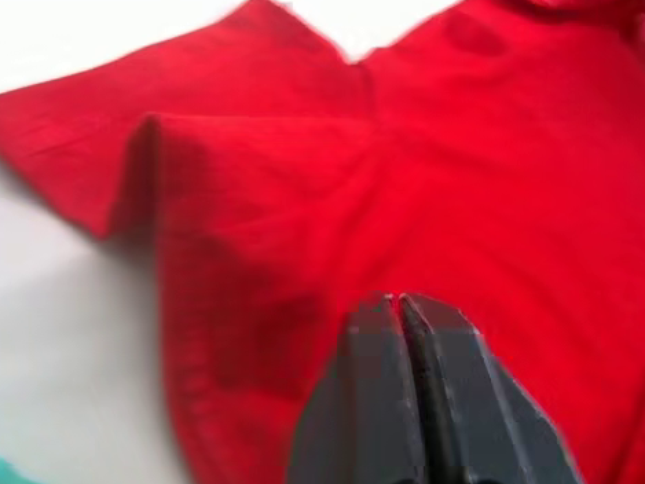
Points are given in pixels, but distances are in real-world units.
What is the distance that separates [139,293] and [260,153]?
45 millimetres

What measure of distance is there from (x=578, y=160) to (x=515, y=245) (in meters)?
0.07

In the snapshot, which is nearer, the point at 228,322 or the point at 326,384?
the point at 326,384

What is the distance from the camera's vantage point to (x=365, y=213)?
0.16 m

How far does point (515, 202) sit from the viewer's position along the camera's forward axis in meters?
0.19

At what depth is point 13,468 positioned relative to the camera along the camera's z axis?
10.0cm

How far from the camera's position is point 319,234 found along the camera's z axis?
0.14m

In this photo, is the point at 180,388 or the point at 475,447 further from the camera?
the point at 180,388

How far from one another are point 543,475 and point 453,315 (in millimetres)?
30

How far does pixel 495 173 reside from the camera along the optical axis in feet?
0.64

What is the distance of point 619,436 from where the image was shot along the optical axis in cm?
14.5

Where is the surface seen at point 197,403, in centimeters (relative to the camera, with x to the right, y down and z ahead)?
(-2.7, 3.5, 11.6)

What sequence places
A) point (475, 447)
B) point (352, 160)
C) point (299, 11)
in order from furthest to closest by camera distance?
point (299, 11)
point (352, 160)
point (475, 447)

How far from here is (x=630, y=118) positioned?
244 millimetres

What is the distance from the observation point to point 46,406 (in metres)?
0.11

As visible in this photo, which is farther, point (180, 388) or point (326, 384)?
point (180, 388)

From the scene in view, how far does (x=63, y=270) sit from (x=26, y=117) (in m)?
0.05

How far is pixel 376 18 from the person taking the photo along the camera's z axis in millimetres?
245

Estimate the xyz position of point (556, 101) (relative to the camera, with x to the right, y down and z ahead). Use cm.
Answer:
(10.2, -6.1, 23.6)

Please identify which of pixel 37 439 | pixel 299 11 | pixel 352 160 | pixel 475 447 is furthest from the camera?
pixel 299 11

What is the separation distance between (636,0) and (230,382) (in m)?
0.29

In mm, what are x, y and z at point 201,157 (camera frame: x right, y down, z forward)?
(-28, -19, 126)
